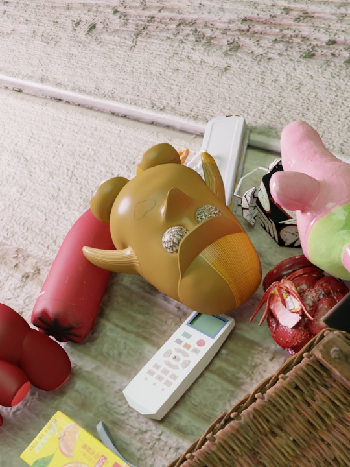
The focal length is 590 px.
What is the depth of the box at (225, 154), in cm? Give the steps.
Edge pixels: (242, 116), (226, 205)
Physical span parallel to the image plane ≈ 12.6 cm
Apparent span = √((242 − 226)² + (205 − 116)²) = 90 px
Distance = focal length × physical span ÷ apparent span = 590 × 12.6 ÷ 90 = 82.6 cm
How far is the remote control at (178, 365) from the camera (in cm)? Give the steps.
Edge pixels: (225, 314), (139, 413)
Physical span parallel to the image plane ≈ 14.4 cm
Apparent span = √((225 − 139)² + (413 − 314)²) = 131 px
Distance = focal length × physical span ÷ apparent span = 590 × 14.4 ÷ 131 = 64.9 cm
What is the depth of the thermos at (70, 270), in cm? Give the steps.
Edge pixels: (106, 223), (55, 339)
Physical span parallel to the image plane ≈ 16.4 cm
Apparent span = √((106 − 55)² + (339 − 223)²) = 127 px
Distance = focal length × physical span ÷ apparent span = 590 × 16.4 ÷ 127 = 76.2 cm
